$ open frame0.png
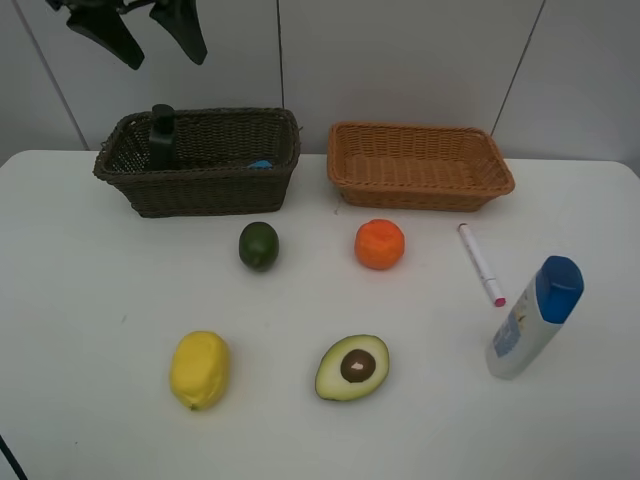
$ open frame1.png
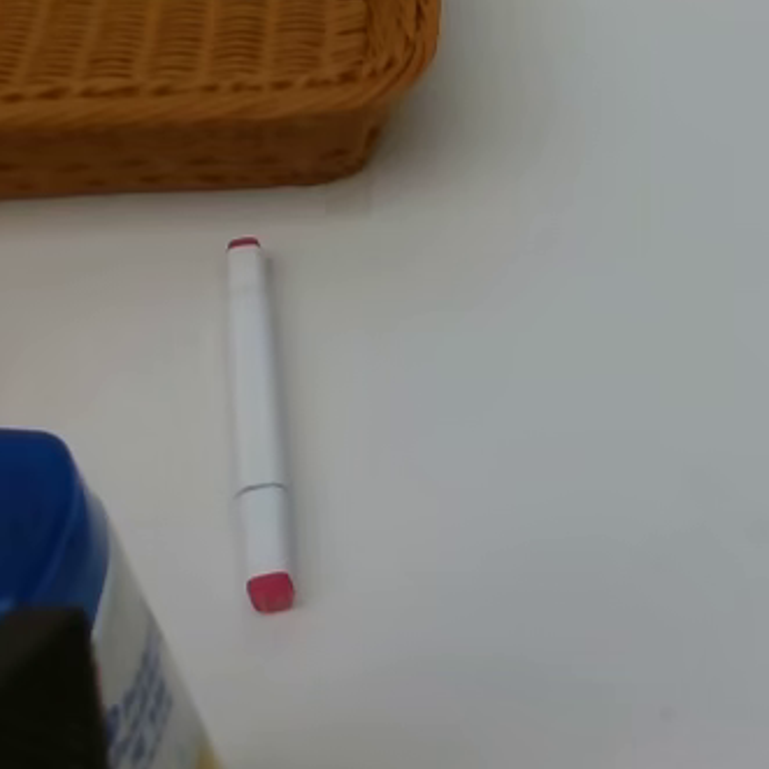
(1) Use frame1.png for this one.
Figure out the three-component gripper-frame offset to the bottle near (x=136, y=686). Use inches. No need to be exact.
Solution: 3 left; 4 down; 5 forward
